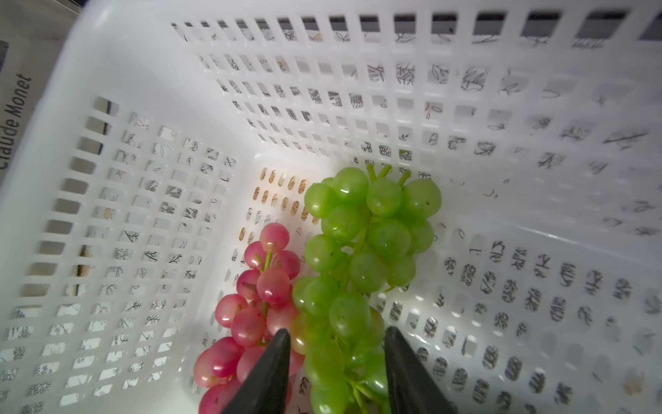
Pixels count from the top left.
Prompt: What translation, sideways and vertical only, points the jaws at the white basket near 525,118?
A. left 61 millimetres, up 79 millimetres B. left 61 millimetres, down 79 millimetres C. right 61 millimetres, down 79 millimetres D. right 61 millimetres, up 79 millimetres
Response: D

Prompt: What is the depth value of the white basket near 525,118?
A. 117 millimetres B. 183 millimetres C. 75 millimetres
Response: C

